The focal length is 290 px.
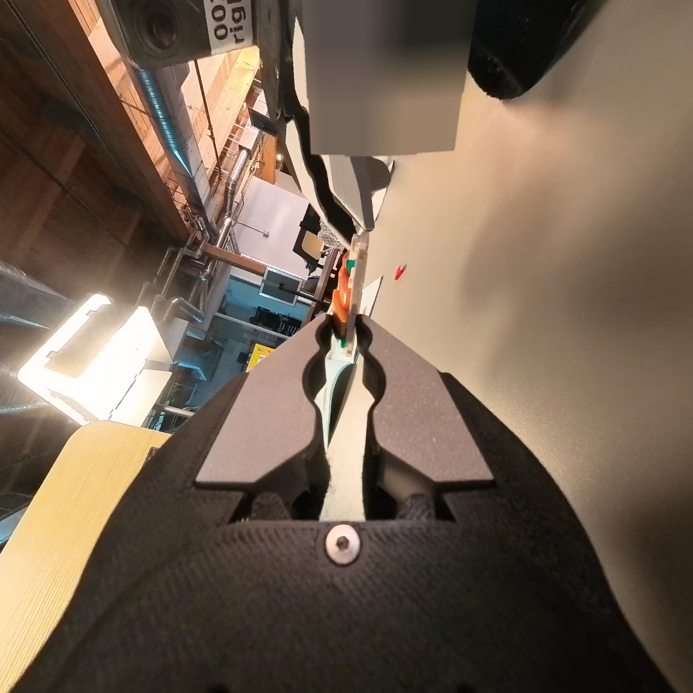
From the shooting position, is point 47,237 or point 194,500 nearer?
point 194,500

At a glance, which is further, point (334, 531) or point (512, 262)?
point (512, 262)

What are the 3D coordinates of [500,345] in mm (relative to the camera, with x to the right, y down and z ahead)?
(76, 0, 143)

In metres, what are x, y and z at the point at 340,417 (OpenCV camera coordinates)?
(-0.008, 0.091, 0.373)

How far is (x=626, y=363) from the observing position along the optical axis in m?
0.090

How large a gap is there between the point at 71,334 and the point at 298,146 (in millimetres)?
608

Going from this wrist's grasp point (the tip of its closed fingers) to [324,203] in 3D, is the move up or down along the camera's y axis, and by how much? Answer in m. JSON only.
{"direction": "up", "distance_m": 0.067}

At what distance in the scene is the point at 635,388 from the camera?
0.085m

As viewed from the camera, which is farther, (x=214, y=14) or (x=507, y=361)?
(x=214, y=14)

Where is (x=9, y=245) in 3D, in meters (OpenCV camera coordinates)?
(-2.800, -0.836, 2.418)

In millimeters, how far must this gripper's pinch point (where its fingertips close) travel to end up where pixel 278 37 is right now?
155

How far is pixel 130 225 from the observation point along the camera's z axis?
383.2 cm

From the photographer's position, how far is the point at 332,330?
13.4 centimetres

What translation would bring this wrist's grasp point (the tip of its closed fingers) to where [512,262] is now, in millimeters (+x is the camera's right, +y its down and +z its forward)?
(88, -30, 3)

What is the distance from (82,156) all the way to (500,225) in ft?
14.924

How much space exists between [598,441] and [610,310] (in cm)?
4.4

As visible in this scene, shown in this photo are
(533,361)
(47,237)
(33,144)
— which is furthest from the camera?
(47,237)

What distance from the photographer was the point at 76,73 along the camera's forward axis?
88.19 inches

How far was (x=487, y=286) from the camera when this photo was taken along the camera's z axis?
0.555 feet

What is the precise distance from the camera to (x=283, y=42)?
0.154 metres

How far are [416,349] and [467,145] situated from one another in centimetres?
19.9

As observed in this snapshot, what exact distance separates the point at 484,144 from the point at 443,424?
0.254 metres

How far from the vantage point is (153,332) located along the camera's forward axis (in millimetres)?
687

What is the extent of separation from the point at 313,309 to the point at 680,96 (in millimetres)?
2491

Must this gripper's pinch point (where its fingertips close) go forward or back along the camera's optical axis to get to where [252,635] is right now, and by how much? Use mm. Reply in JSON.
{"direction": "back", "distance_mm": 112}

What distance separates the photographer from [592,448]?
0.090 m

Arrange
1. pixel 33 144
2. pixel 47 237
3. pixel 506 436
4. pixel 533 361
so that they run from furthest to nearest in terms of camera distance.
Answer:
pixel 47 237
pixel 33 144
pixel 533 361
pixel 506 436
